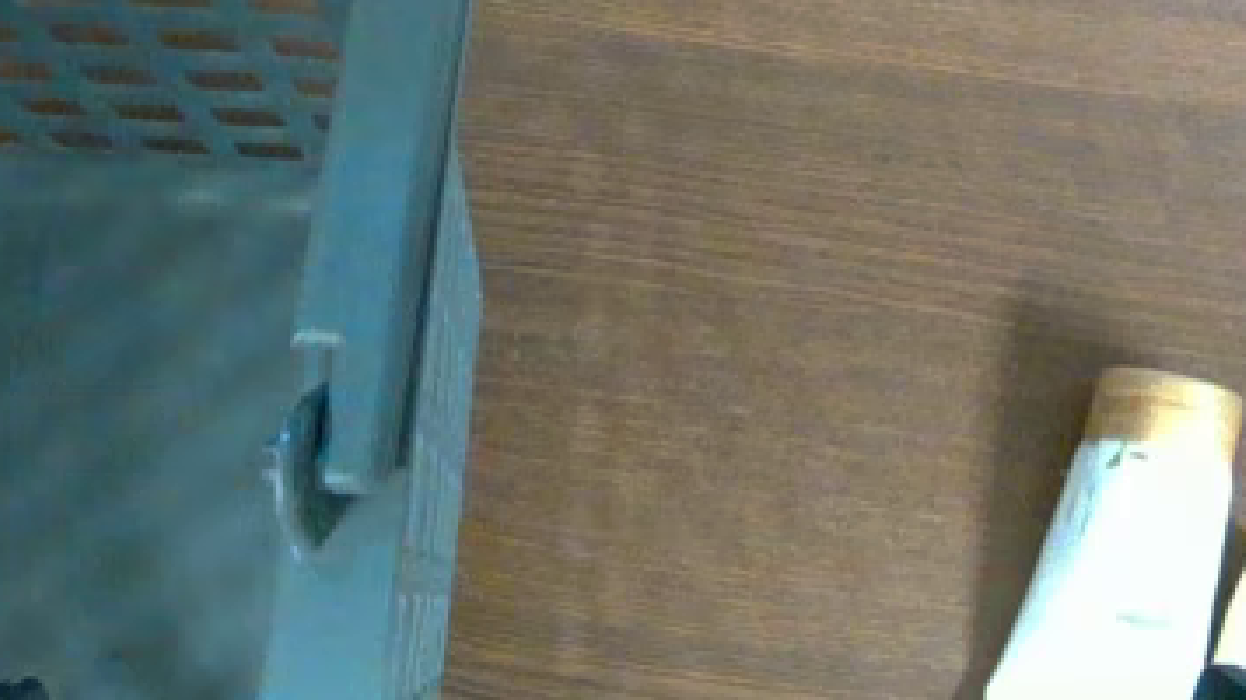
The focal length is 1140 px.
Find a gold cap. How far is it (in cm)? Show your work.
Location: (1167, 407)
Edges: (1094, 400), (1239, 422)
Size in the image = sqrt((1239 - 1094)^2 + (422 - 400)^2) = 147 px
Real size: about 4.8 cm
Depth = focal length * real size / size in the image = 1140 * 4.8 / 147 = 37.2 cm
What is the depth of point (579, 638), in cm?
41.8
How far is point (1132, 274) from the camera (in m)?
0.440
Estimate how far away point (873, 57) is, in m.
0.468
